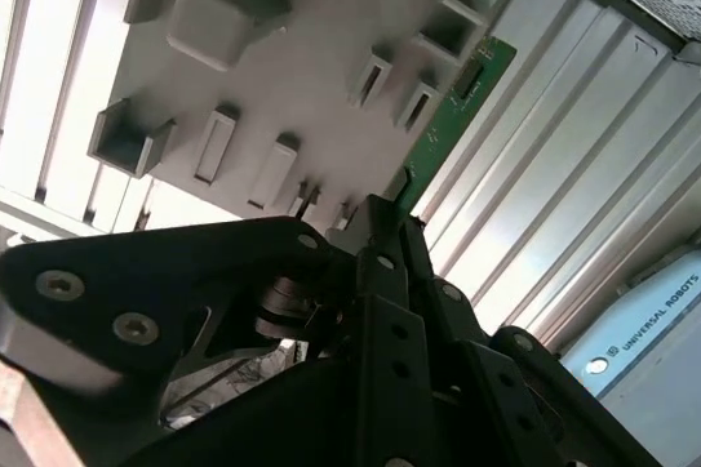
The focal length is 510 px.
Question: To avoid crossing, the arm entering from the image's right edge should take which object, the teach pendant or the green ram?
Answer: the teach pendant

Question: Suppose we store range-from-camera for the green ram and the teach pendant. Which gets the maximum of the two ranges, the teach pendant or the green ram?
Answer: the teach pendant

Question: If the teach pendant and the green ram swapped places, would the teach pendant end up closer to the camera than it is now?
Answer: yes

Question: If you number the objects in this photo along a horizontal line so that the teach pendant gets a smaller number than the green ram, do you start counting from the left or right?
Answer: right

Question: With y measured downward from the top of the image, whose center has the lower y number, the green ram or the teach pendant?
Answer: the green ram

